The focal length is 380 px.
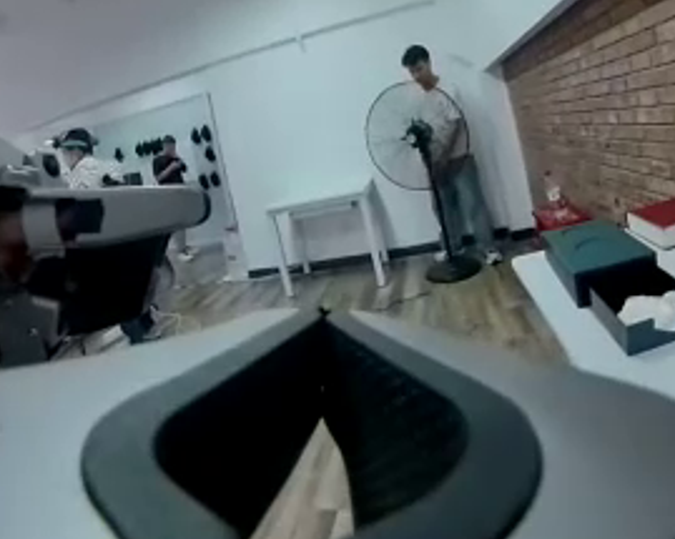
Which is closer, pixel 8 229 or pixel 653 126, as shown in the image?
pixel 8 229

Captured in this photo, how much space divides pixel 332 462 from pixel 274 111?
270.0 cm

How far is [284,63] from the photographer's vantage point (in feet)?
9.514

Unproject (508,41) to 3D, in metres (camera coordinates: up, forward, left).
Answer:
(1.171, 1.686, -0.962)

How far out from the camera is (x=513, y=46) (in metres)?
1.731

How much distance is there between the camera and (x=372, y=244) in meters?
2.826

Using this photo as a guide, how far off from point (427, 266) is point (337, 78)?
172.0 centimetres

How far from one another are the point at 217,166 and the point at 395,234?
1.806 metres

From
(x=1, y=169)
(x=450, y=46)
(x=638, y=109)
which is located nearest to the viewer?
(x=1, y=169)

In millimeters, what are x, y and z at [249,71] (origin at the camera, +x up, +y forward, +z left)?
(1725, 2988, 805)

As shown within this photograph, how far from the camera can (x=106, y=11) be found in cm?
300.6

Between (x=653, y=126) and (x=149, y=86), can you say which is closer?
(x=653, y=126)

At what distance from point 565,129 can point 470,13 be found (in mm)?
1347

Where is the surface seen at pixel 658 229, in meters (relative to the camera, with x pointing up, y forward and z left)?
(0.030, 0.661, -0.656)

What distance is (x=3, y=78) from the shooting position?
362.0 centimetres

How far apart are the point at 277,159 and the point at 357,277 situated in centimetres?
124.3

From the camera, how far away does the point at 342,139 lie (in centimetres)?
305.5

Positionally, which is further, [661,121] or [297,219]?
[297,219]

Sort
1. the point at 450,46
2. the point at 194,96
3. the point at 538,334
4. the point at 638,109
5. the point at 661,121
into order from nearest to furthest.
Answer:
the point at 661,121 < the point at 638,109 < the point at 538,334 < the point at 450,46 < the point at 194,96

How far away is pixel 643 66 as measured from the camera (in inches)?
34.23

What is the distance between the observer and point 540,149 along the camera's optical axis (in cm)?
220.7

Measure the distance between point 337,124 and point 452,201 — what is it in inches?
45.55

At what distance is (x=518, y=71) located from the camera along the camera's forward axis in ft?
7.018
